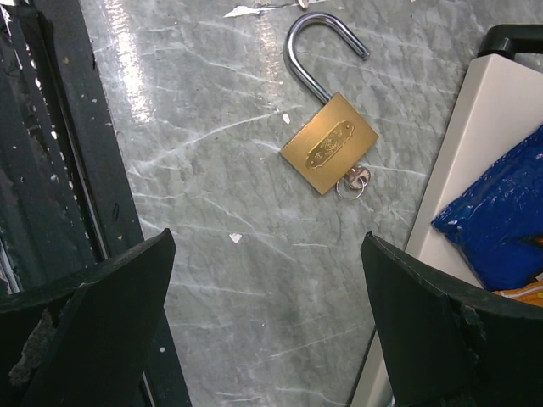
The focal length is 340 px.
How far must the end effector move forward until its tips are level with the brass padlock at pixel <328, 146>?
0.121 m
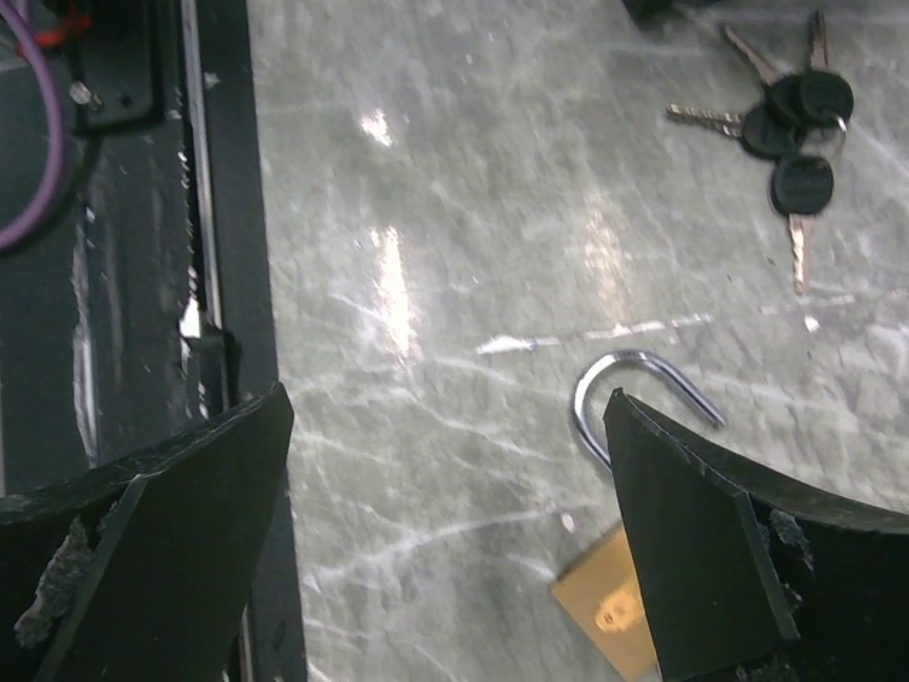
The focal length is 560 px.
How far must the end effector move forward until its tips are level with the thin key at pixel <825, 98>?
0.158 m
